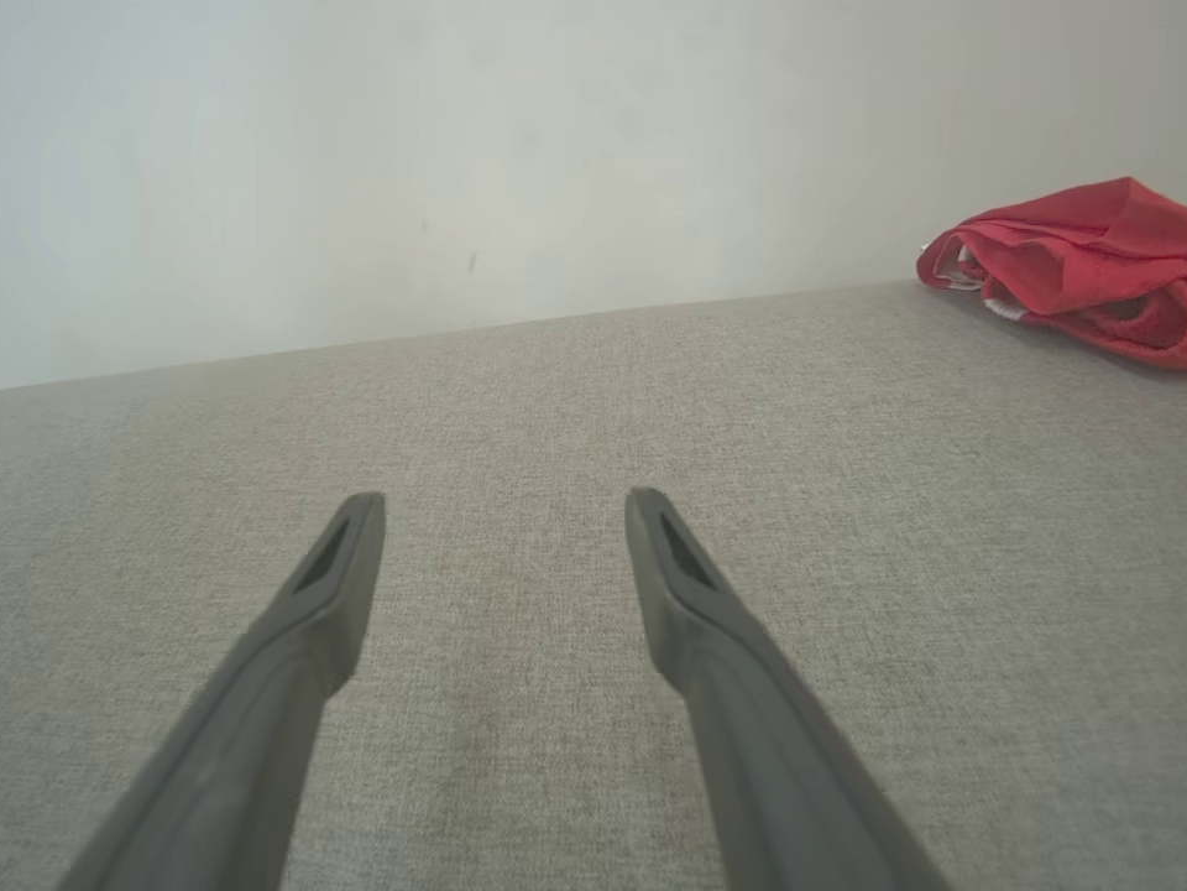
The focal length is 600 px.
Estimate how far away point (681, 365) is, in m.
0.290
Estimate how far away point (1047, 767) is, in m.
0.130
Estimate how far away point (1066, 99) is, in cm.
40.5
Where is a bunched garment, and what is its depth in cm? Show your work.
Position in the image: (1133, 279)
Endpoints: (1109, 350), (1146, 187)
Apparent size = sqrt((1146 - 1109)^2 + (350 - 187)^2) = 167 px
True size ≈ 6.3 cm
Depth = focal length * true size / apparent size = 600 * 6.3 / 167 = 22.6 cm
